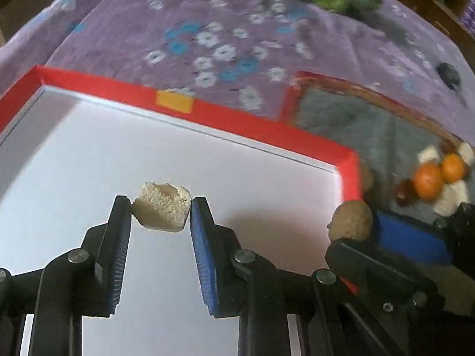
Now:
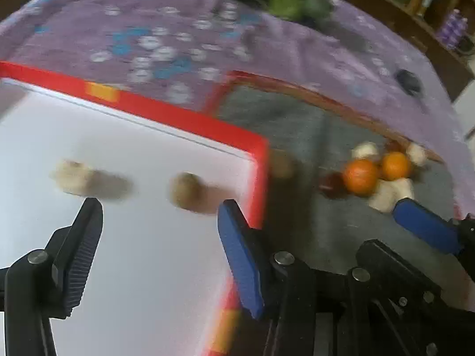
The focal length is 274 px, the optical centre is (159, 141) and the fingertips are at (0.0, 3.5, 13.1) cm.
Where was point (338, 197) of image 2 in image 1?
[407, 204]
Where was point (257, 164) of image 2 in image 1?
[345, 177]
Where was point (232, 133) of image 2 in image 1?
[316, 144]
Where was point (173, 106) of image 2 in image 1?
[250, 114]
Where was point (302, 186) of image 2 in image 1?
[381, 196]
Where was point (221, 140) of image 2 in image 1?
[305, 152]
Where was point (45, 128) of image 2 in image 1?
[104, 145]
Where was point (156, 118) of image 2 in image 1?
[234, 129]
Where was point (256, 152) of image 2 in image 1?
[342, 165]
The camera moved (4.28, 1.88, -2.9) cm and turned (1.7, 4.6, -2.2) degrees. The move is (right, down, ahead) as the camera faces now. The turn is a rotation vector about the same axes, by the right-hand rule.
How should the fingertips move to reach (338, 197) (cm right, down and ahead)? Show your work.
In image 1: (407, 204)
Lens distortion: too large to triangulate
Estimated depth: about 20.5 cm
Right of the camera: about 16.1 cm
Down from the camera: about 5.1 cm
Offset = (right, down, depth) - fingertips = (16.1, 5.1, 20.5) - (0.0, 3.5, 13.1) = (16.1, 1.6, 7.4) cm
Between the fingers? no
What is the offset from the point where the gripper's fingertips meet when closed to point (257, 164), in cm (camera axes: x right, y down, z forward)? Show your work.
In image 1: (345, 177)
Lens distortion: too large to triangulate
Estimated depth: about 18.7 cm
Right of the camera: about 7.0 cm
Down from the camera: about 1.6 cm
Offset = (right, down, depth) - fingertips = (7.0, 1.6, 18.7) - (0.0, 3.5, 13.1) = (7.0, -1.9, 5.6) cm
Between the fingers? no
